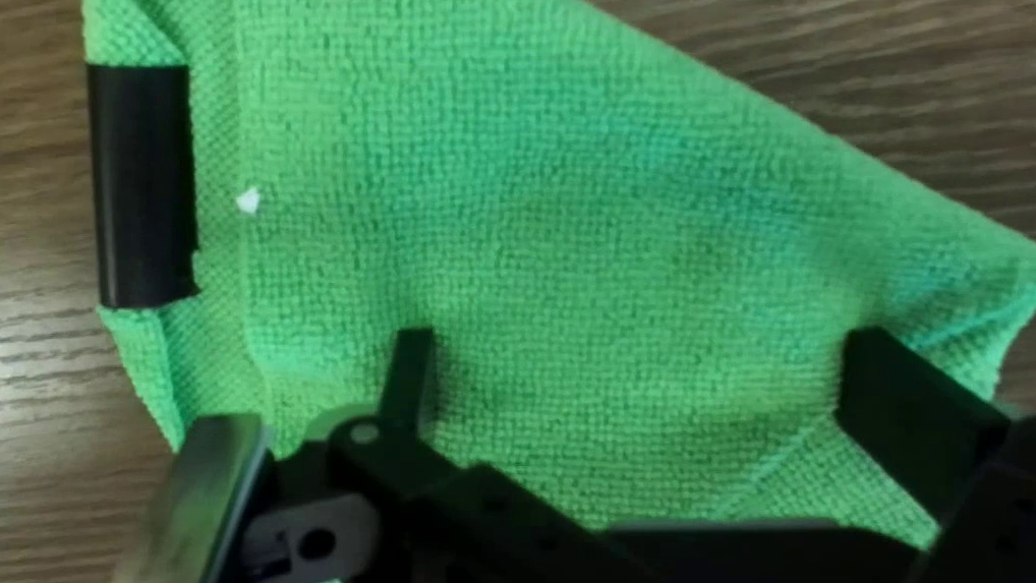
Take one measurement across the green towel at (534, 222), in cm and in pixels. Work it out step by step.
Real span: about 16.9 cm
Edge pixels: (195, 156), (1027, 320)
Apparent span = sqrt((1027 - 195)^2 + (320 - 156)^2) = 848 px
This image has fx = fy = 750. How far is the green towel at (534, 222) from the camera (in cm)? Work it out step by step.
Depth = focal length * real span / apparent span = 750 * 16.9 / 848 = 14.9 cm
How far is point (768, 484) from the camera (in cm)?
15.7
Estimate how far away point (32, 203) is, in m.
0.168
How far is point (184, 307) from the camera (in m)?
0.164
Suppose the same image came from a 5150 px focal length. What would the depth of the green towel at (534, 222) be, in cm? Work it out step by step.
Depth = focal length * real span / apparent span = 5150 * 16.9 / 848 = 102.6 cm
